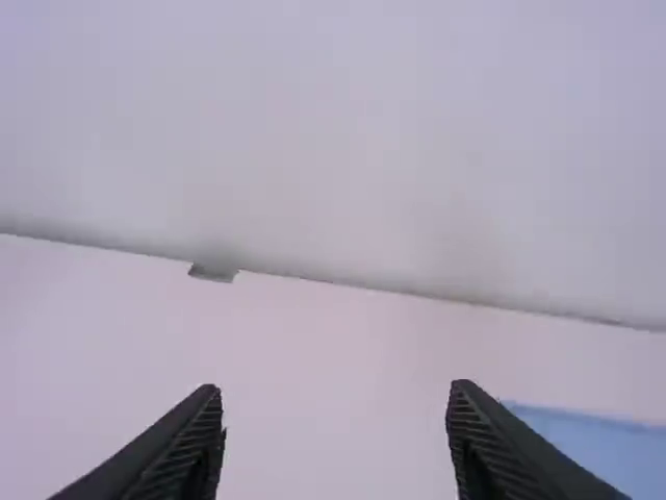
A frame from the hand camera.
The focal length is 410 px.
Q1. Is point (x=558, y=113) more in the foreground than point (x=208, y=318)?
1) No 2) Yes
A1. 2) Yes

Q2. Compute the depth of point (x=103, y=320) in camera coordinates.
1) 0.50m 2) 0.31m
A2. 1) 0.50m

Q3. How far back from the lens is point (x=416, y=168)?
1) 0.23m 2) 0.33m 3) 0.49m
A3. 3) 0.49m

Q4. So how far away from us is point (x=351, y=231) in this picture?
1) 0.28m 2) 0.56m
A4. 2) 0.56m

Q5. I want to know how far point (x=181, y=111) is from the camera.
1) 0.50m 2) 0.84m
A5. 1) 0.50m

